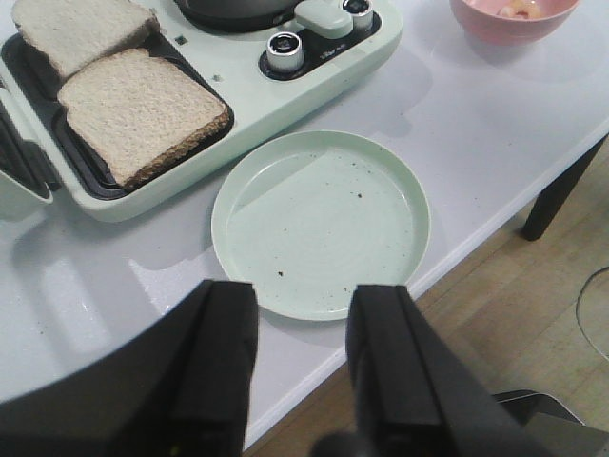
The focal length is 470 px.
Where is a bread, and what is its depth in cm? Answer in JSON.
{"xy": [131, 104], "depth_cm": 40.0}
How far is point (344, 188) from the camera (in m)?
0.429
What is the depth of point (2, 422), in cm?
6.1
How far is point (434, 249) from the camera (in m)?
0.398
